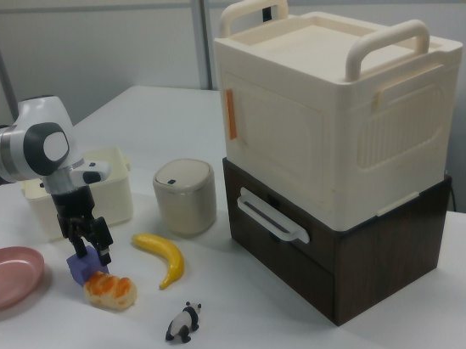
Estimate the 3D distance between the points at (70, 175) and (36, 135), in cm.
12.3
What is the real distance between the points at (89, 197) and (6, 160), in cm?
19.6
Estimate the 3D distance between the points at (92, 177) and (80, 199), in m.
0.05
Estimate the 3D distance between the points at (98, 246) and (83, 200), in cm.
9.5
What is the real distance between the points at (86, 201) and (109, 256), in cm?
12.0
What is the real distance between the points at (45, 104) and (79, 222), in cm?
24.1
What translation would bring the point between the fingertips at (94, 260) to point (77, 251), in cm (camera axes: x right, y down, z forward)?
-4.0, -1.6, 2.0
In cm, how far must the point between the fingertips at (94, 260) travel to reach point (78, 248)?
4.9
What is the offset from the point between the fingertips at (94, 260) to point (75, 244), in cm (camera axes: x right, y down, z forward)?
-4.4, -3.3, 1.4
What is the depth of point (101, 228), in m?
1.00
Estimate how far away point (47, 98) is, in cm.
92.6
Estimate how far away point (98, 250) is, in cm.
101.6
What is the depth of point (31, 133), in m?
0.86
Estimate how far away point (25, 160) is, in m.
0.85
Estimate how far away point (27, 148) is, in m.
0.85
